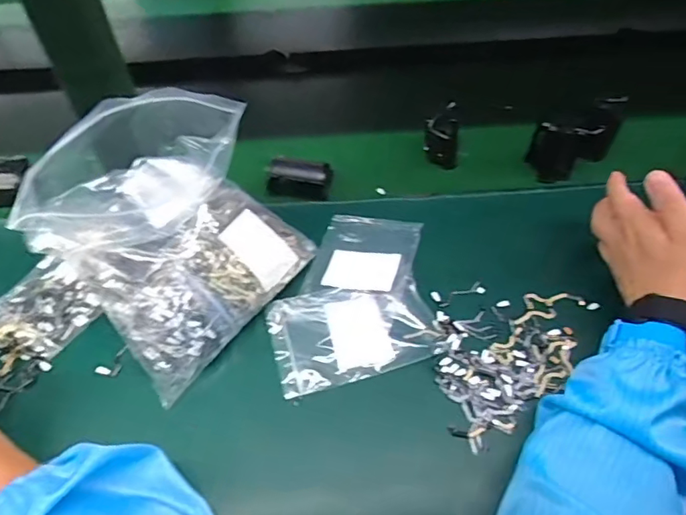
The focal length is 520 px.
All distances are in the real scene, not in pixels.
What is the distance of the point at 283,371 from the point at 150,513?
14.9 cm

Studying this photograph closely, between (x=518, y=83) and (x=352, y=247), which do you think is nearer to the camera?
(x=352, y=247)

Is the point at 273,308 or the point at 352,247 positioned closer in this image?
the point at 273,308

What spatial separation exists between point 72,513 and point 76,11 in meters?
0.35

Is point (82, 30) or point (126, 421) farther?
point (126, 421)

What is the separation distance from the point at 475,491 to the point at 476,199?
0.30m

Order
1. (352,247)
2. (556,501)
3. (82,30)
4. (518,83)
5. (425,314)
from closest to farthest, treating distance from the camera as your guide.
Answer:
(556,501) → (82,30) → (425,314) → (352,247) → (518,83)

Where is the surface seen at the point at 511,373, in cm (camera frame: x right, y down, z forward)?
(14.4, 9.9, 44.9)

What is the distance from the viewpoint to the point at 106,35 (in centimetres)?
40.4

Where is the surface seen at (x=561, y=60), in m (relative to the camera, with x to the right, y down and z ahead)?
(0.323, -0.292, 0.776)

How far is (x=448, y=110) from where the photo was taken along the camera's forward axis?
0.61 metres

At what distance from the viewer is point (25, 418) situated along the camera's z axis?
1.438 ft

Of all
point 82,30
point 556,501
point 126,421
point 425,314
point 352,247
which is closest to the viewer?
point 556,501

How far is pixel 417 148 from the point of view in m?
0.64

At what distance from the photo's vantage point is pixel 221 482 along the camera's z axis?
15.86 inches

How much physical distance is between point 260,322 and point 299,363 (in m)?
0.06

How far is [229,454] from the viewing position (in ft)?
1.37

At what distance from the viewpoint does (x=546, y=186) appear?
23.25 inches

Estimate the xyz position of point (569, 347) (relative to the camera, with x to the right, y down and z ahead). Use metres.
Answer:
(0.200, 0.079, 0.463)

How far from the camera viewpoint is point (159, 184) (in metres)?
0.45

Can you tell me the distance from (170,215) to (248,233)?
0.07m

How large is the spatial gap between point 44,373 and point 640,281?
0.51 meters

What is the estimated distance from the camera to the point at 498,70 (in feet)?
2.49
